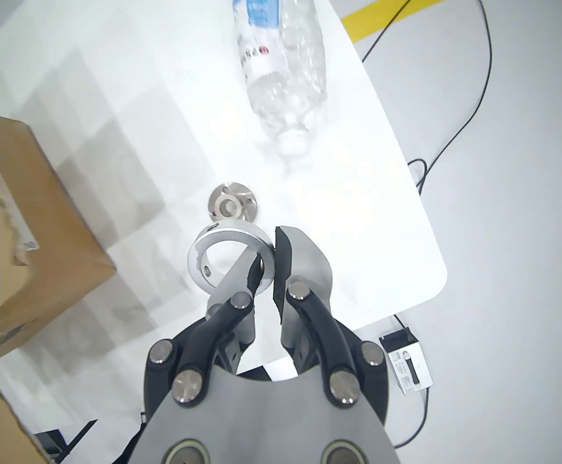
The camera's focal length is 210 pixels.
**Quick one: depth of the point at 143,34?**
220 mm.

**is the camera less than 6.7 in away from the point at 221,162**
no

